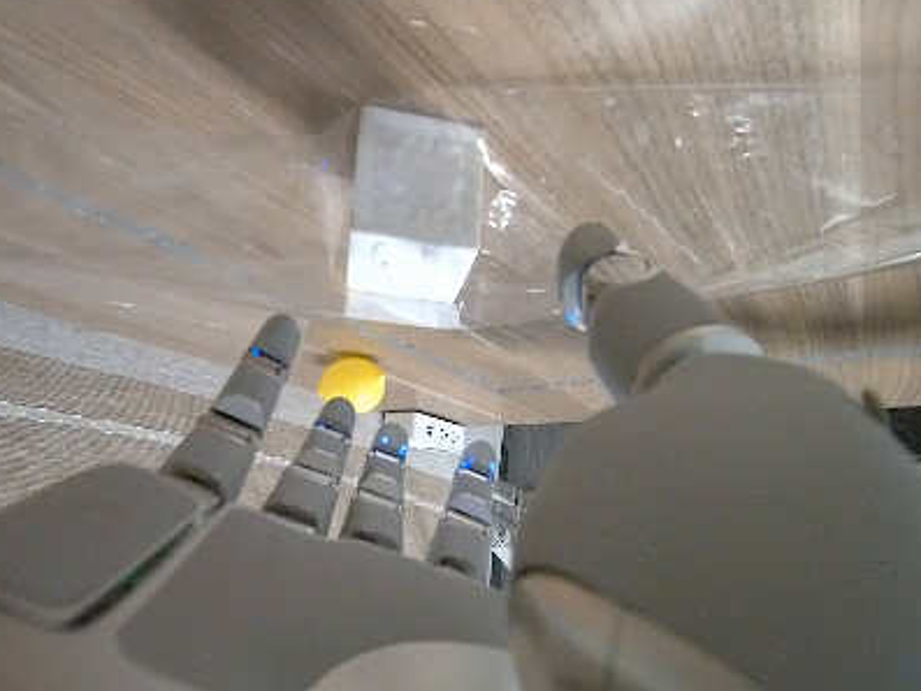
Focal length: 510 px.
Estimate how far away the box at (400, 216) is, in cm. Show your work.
Physical span ~ 5.4 cm
Edge pixels: (350, 213), (478, 223)
Span in pixels = sqrt((478 - 350)**2 + (223 - 213)**2) = 128 px
Depth = focal length * physical span / span in pixels = 510 * 5.4 / 128 = 21.5 cm
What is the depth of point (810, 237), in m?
0.274
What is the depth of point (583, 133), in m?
0.211
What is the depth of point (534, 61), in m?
0.179
